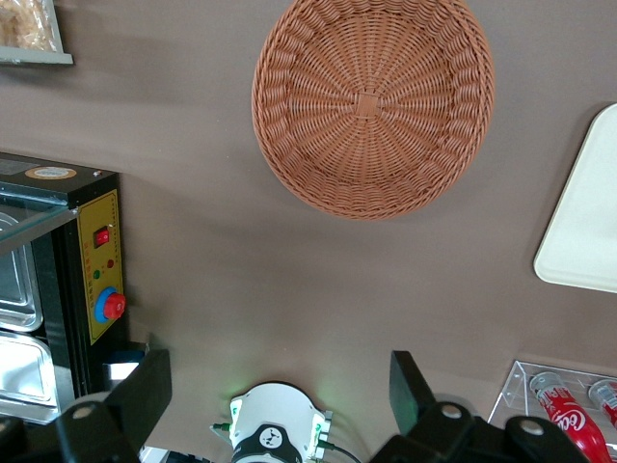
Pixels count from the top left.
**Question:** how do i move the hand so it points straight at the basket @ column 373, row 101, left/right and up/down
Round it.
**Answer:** right by 0.10 m; up by 0.17 m

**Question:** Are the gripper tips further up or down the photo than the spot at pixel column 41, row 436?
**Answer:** up

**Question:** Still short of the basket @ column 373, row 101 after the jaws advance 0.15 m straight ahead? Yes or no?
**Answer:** yes

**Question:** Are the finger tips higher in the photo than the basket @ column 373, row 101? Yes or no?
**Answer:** no

